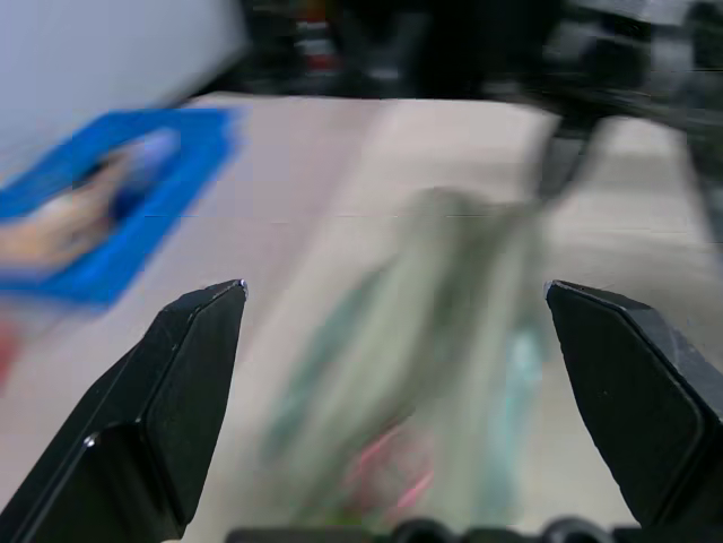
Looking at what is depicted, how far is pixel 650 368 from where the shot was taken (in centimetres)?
6.9

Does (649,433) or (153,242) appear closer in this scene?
(649,433)

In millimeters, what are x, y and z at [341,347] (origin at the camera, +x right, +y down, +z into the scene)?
(-15, 64, 378)

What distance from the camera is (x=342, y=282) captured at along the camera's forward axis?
43.5 centimetres

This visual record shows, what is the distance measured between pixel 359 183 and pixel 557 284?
0.470 m

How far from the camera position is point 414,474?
29.7cm

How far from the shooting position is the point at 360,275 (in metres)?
0.438

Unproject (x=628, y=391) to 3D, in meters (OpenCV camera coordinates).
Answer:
(0.045, 0.020, 0.074)

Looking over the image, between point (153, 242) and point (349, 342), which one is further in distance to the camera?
point (153, 242)

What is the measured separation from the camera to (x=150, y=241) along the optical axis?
1.646ft

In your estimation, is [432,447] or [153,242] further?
[153,242]

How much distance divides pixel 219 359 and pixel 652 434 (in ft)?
0.245

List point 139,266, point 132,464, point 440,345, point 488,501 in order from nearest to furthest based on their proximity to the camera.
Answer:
point 132,464 → point 488,501 → point 440,345 → point 139,266

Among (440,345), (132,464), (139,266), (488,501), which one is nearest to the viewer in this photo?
(132,464)

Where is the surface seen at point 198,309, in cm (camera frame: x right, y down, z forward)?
(-2.8, 0.6, 7.8)

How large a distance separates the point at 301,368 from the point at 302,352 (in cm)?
1.6

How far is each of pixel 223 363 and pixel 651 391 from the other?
2.95 inches

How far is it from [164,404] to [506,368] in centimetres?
31.8

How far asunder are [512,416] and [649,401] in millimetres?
271

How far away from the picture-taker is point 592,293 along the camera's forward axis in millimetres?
88

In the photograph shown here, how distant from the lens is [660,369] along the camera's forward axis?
67 mm

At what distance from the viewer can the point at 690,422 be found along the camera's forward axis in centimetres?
6.1

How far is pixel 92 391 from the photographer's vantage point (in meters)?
0.063
